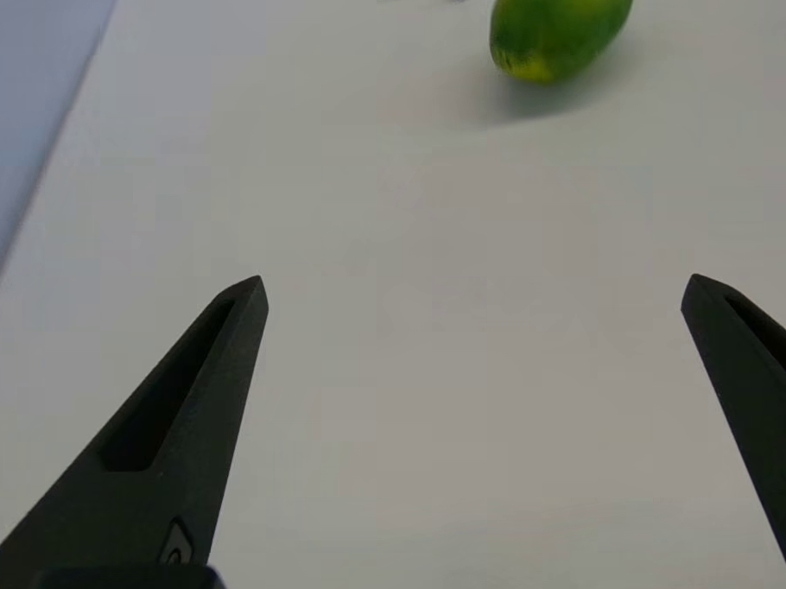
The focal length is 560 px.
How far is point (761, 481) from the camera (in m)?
0.092
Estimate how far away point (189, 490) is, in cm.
7.8
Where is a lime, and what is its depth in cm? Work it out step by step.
Pixel: (548, 33)
Edge pixels: (490, 41), (610, 41)
Size in the image = 610 - 490 = 120 px
Actual size ≈ 6.1 cm
Distance = focal length · actual size / size in the image = 560 · 6.1 / 120 = 28.5 cm
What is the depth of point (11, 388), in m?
0.287
